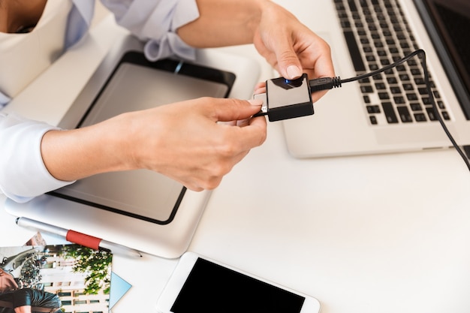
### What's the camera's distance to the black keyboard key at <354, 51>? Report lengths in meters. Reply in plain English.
The range from the camera to the black keyboard key at <354, 51> is 1.101 m.

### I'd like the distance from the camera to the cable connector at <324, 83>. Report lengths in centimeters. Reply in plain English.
Relative to the camera, the cable connector at <324, 83> sits at a depth of 85.7 cm.

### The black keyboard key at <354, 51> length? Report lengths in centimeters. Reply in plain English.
The object referred to as the black keyboard key at <354, 51> is roughly 7.2 cm long.

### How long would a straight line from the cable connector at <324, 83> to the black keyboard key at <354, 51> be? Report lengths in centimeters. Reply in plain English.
From the cable connector at <324, 83> to the black keyboard key at <354, 51> it is 27.1 cm.

